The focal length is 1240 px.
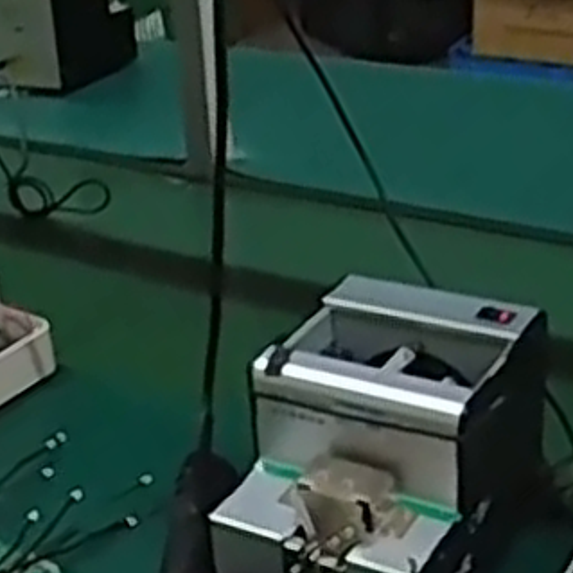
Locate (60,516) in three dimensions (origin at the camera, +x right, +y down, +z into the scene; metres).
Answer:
(-0.143, 0.145, 0.766)

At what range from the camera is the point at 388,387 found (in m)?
0.645

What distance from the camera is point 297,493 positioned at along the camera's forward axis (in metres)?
0.655

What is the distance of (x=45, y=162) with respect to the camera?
4.893 feet

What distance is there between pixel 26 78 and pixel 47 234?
16.99 inches

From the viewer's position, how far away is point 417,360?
71.1 centimetres

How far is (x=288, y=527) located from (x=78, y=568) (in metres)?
0.165

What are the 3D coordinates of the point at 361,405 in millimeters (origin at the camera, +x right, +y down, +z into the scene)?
(39, 62, 647)

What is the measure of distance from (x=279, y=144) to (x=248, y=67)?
146 millimetres

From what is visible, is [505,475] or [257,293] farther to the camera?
[257,293]

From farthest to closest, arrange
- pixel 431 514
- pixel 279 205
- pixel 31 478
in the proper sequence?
pixel 279 205 > pixel 31 478 > pixel 431 514

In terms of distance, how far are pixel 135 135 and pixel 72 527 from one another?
94.1 centimetres

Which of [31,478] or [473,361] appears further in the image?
[31,478]

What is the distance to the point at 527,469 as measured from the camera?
70.1 cm

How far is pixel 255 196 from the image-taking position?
53.07 inches

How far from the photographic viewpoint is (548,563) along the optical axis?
0.698 m

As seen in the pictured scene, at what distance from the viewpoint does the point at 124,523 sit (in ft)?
2.551

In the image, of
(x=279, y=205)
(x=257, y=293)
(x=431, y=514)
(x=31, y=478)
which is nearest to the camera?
(x=431, y=514)

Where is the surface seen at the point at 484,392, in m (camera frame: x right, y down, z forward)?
(0.104, 0.056, 0.654)

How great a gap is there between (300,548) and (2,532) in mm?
239

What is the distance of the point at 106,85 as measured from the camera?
1.786 m

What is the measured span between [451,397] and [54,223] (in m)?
0.771
